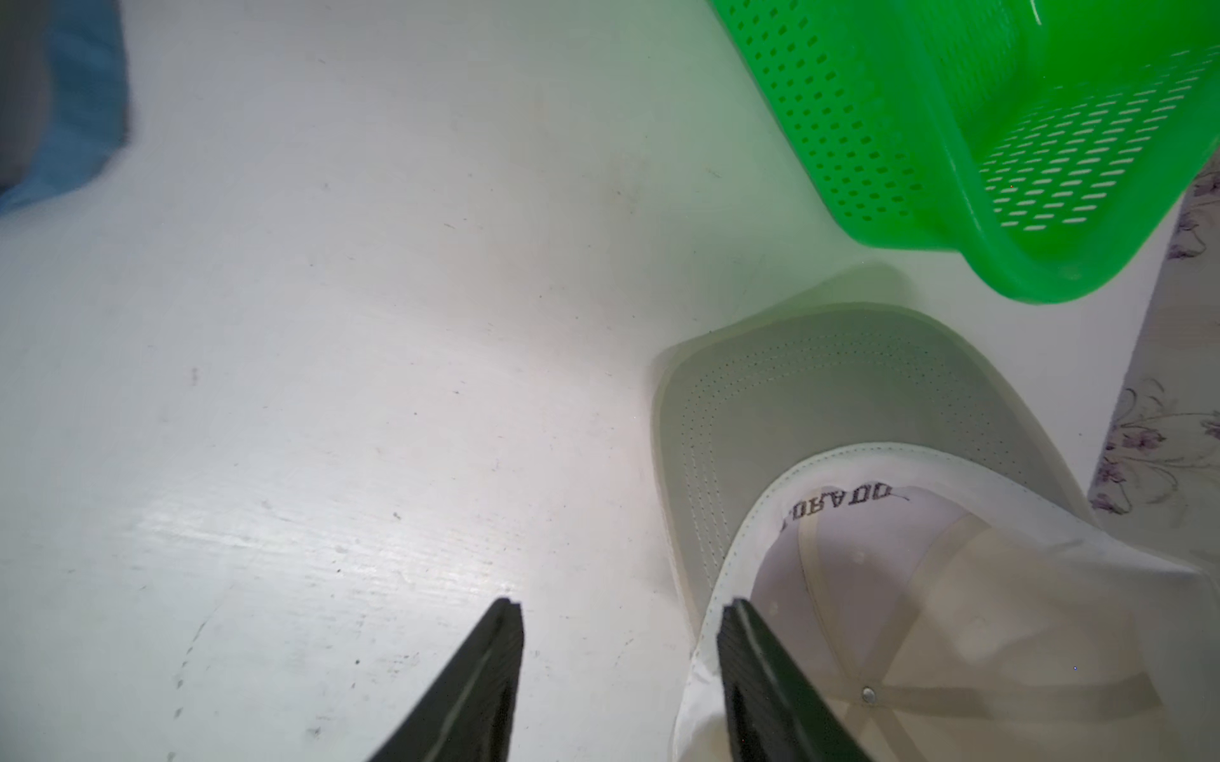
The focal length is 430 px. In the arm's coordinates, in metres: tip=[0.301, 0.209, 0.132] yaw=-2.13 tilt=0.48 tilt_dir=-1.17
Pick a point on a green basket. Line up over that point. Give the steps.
Green basket: pixel (1006, 131)
Where the gripper would land: (545, 466)
Error right in the image ≈ 0.282 m
Error up in the image ≈ 0.182 m
Image right, in the arm's axes = (cos(yaw), sin(yaw)) = (cos(-2.13), sin(-2.13)) = (-0.531, -0.848)
Image up, in the arm's axes = (-sin(yaw), cos(yaw)) = (0.848, -0.531)
Move = error right · image right + error up · image up = 0.282 · (-0.531, -0.848) + 0.182 · (0.848, -0.531) = (0.005, -0.336) m
New position = tip + move = (0.301, 0.209) + (0.005, -0.336) = (0.306, -0.127) m
Length of the move = √(0.005² + (-0.336)²) = 0.336 m
Lined up already (within 0.02 m)? 0.336 ≥ 0.02, so no
